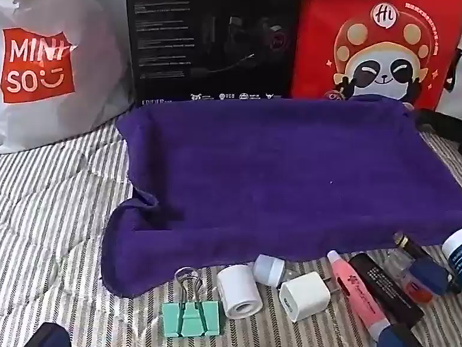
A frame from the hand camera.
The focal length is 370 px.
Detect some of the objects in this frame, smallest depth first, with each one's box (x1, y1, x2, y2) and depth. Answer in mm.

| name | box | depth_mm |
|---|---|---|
| green binder clip | [162, 268, 220, 337] | 259 |
| white tape roll | [279, 272, 331, 323] | 259 |
| white tape roll | [216, 265, 263, 320] | 259 |
| pink highlighter | [327, 251, 390, 342] | 270 |
| white plastic cap | [253, 254, 285, 288] | 279 |

